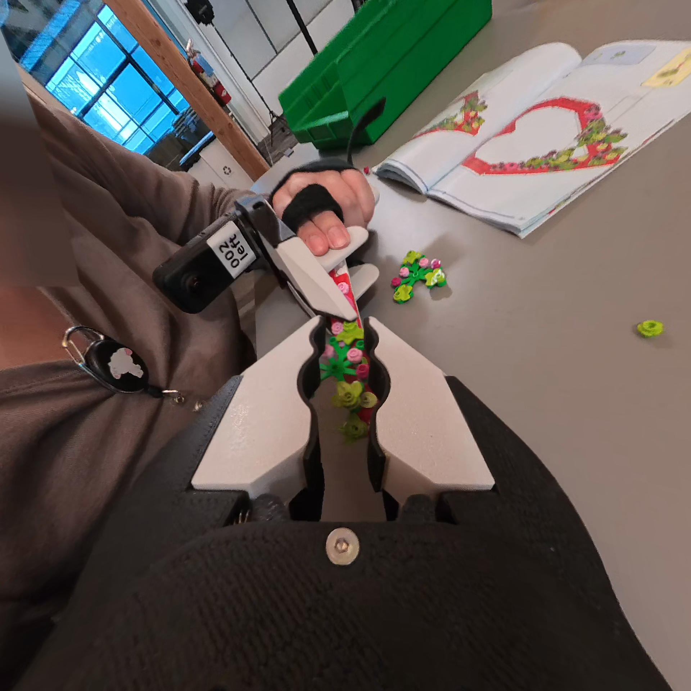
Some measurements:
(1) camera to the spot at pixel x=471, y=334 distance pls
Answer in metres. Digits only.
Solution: 0.18
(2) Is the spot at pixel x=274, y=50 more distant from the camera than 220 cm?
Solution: Yes.
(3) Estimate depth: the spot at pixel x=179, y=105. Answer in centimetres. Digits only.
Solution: 439
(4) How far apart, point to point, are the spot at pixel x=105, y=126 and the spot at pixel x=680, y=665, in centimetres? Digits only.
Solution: 661
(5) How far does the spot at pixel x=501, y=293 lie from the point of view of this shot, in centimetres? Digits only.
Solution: 18
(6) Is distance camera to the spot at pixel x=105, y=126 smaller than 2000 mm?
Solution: No.
